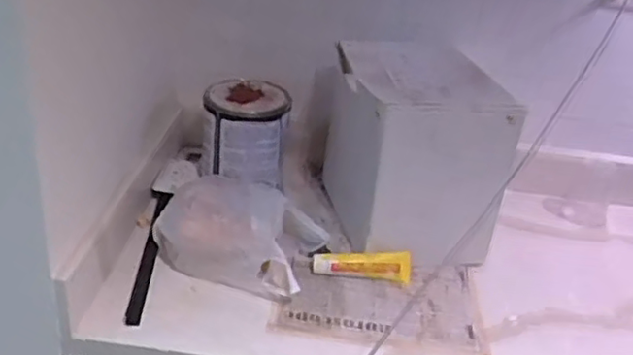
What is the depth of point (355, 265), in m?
1.07
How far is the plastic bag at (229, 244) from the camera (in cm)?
109.5
